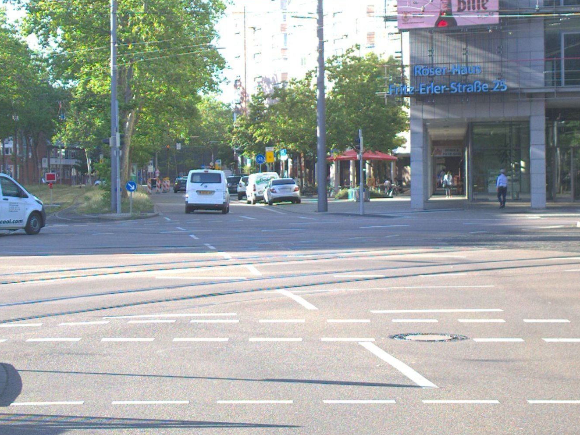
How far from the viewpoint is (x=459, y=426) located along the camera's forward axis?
370 inches

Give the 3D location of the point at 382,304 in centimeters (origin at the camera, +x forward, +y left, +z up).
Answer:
(1826, -112, -104)

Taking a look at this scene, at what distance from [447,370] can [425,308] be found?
18.3 feet

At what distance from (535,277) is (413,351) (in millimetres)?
9207

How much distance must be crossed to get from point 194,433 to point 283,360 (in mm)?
3692

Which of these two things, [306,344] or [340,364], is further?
[306,344]

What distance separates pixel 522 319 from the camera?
16.4 m

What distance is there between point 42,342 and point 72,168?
6594 cm

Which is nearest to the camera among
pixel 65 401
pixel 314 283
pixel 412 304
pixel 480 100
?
pixel 65 401

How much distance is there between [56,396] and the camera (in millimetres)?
10648

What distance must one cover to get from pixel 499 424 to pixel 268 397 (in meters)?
1.82

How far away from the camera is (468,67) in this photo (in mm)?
62570

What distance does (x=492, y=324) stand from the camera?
1589 centimetres

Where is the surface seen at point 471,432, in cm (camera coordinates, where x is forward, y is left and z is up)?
(920, -110, -130)

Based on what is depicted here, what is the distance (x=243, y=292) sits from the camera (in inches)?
809

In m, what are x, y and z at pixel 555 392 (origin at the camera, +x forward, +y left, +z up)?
(10.95, -1.92, -1.26)

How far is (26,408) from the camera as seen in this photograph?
10146 millimetres

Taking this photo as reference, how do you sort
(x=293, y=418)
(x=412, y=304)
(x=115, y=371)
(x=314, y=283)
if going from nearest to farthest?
(x=293, y=418) → (x=115, y=371) → (x=412, y=304) → (x=314, y=283)

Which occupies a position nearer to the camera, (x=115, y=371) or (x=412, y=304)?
(x=115, y=371)

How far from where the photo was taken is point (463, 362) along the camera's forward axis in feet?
42.1

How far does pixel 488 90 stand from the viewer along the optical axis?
62470 millimetres

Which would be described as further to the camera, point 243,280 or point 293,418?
point 243,280

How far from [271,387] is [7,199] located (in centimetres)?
3221
